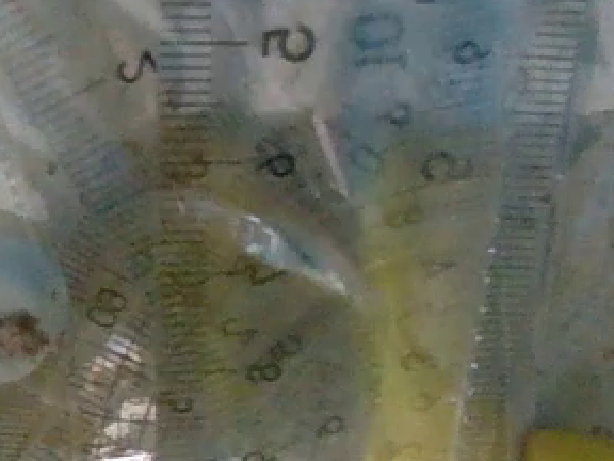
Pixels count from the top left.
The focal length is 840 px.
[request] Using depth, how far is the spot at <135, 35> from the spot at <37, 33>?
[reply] 0.01 m
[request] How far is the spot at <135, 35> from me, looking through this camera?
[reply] 0.07 m
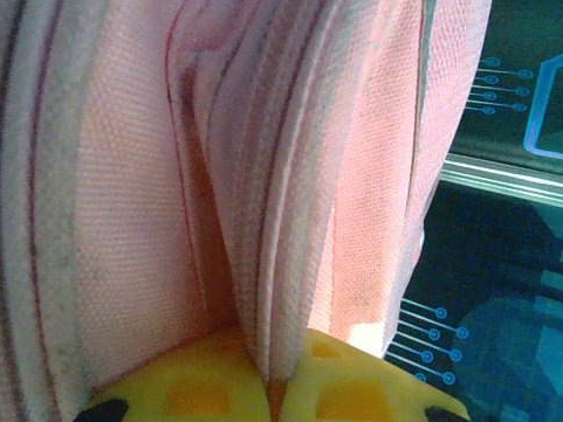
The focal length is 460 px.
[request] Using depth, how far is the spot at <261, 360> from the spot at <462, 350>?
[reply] 0.75 m
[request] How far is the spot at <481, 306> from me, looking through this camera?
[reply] 0.75 m
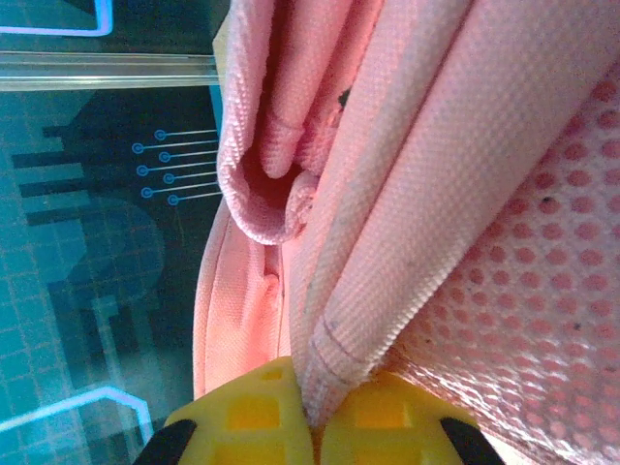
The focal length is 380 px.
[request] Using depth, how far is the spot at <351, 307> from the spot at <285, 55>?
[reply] 0.05 m
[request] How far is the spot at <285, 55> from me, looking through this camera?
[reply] 0.08 m
